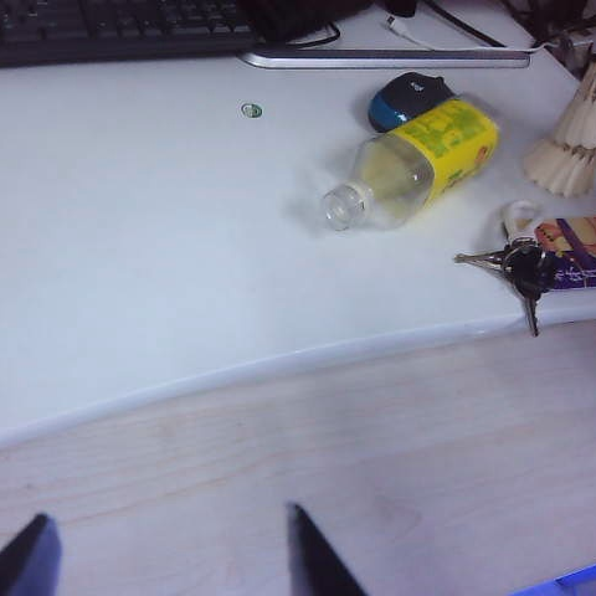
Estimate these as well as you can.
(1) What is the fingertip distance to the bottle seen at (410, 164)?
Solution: ~352 mm.
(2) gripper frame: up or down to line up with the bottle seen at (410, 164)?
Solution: Down.
